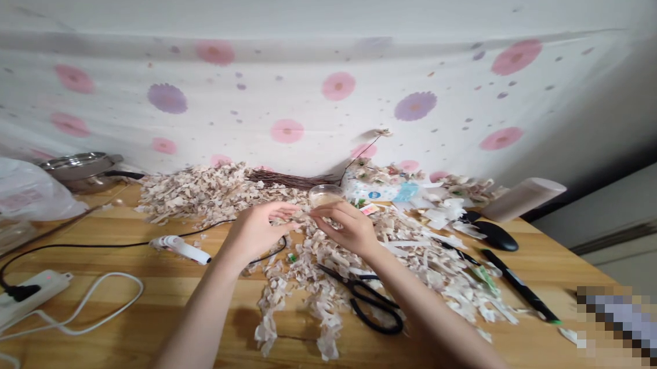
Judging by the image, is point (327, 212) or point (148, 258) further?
point (148, 258)

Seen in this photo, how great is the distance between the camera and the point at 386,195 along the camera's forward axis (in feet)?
1.960

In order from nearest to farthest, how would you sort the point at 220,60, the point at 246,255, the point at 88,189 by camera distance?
1. the point at 246,255
2. the point at 220,60
3. the point at 88,189

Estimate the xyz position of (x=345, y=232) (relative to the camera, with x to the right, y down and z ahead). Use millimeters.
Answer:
(21, 89, 280)

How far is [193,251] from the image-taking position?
1.082 feet

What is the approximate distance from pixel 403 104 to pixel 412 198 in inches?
14.42

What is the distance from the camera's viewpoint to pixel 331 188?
63.2 cm

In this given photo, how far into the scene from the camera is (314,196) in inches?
22.02

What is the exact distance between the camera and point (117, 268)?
30.9 centimetres

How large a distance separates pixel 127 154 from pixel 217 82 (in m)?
0.445

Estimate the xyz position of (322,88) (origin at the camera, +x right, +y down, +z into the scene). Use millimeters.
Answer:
(-13, -296, 408)

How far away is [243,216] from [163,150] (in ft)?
1.667

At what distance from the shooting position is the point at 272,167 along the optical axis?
1.941 feet

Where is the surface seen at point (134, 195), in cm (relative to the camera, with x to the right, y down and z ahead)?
(-63.5, 5.4, 48.7)

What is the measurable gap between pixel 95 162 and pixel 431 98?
3.016 ft

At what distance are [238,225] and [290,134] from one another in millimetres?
387

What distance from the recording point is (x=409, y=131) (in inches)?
22.10

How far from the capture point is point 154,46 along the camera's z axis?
263 millimetres

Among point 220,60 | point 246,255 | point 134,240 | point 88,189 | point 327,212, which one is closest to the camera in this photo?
point 246,255

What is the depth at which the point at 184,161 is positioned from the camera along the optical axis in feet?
1.690

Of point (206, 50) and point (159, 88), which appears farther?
point (159, 88)

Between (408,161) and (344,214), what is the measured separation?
48.1 cm

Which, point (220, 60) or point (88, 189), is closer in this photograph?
point (220, 60)
